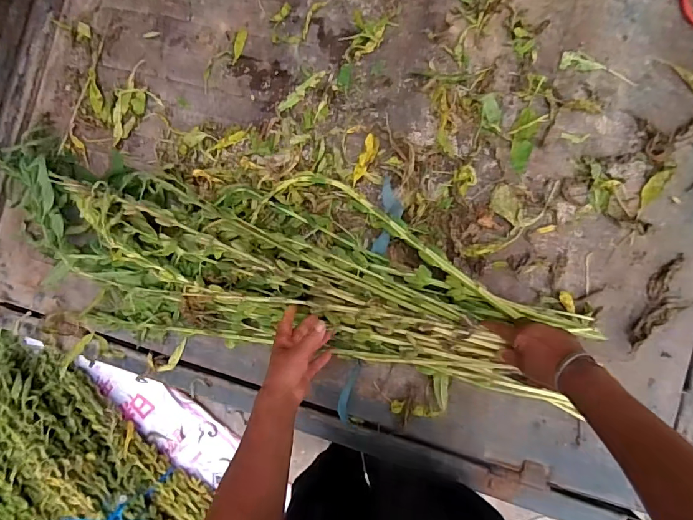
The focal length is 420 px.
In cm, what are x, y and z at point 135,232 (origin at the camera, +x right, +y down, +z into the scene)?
(-37.0, -4.7, 72.4)

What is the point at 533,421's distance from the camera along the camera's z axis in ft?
2.283

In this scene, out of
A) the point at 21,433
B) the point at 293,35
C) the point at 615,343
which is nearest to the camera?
the point at 615,343

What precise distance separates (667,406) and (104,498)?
1265 mm

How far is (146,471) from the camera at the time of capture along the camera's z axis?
1.158 m

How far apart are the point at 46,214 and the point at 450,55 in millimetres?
776

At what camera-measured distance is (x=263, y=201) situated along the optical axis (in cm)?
72.4

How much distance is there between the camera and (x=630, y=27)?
2.430 feet

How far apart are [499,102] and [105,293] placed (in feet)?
2.546

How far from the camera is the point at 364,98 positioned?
2.502ft

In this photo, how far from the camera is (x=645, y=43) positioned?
0.740 m

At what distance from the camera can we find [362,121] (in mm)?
758

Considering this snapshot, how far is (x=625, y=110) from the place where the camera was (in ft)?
2.405

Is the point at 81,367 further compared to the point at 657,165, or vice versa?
the point at 81,367

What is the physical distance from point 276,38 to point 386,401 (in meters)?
0.677

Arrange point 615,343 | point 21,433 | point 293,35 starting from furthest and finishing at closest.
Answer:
1. point 21,433
2. point 293,35
3. point 615,343

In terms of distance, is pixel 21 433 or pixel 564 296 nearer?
pixel 564 296

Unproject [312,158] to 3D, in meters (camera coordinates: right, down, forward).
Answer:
(-0.062, -0.181, 0.754)

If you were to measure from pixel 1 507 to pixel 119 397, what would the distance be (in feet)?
1.262

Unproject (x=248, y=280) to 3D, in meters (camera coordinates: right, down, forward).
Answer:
(-0.162, 0.033, 0.691)

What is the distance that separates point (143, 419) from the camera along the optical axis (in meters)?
1.249

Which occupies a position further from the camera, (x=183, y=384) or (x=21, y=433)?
(x=21, y=433)

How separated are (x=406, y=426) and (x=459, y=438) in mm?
89
